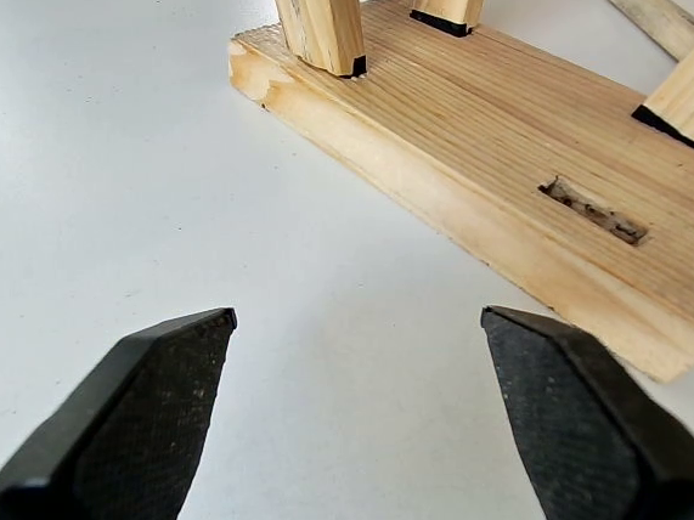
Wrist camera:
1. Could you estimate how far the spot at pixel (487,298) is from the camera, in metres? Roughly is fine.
Roughly 0.15 m from the viewpoint.
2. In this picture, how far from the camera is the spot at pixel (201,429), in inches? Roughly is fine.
3 in.
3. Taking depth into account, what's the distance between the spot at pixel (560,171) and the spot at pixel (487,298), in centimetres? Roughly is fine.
Roughly 6 cm in a straight line.
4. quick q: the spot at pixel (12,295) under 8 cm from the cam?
Nope
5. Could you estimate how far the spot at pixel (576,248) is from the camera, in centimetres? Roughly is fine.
Maybe 13 cm.
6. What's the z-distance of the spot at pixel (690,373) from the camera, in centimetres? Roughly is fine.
Roughly 13 cm from the viewpoint.
